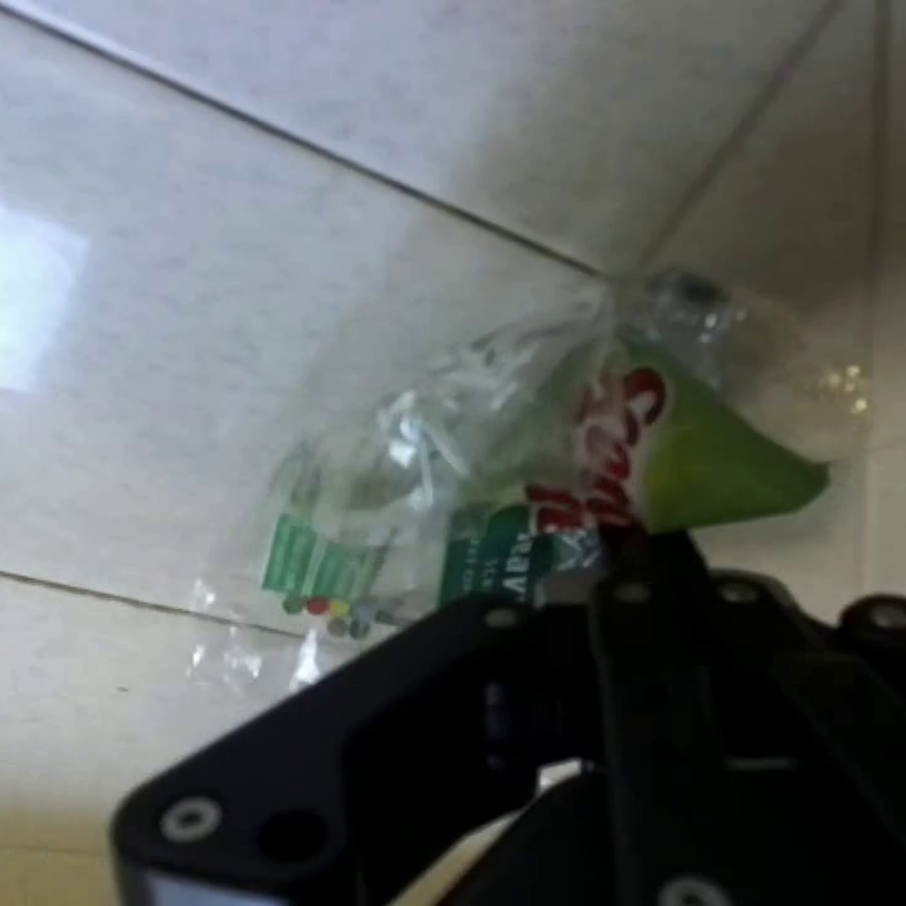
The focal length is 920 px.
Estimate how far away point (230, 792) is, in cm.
8.8
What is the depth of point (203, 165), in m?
0.136
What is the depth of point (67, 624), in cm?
19.7
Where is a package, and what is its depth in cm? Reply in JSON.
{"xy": [648, 410], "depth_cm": 15.0}
